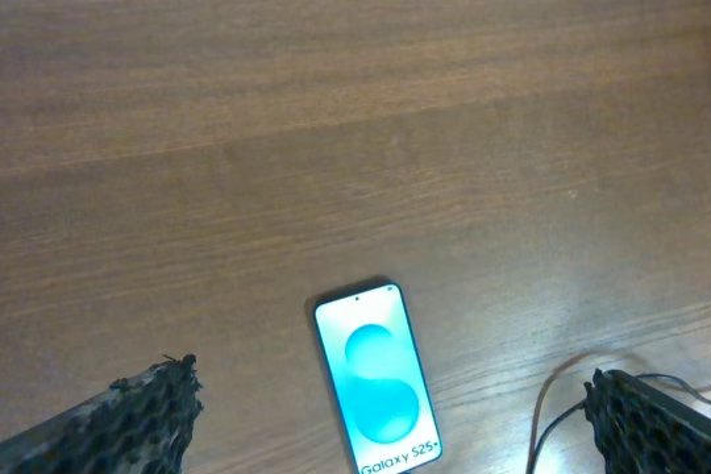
Q1. How far past the fingertips, in the pointing direction, is the phone, in cm?
A1. 20.0

Q2. I'm aiming for the phone: left or right from here?
A2. left

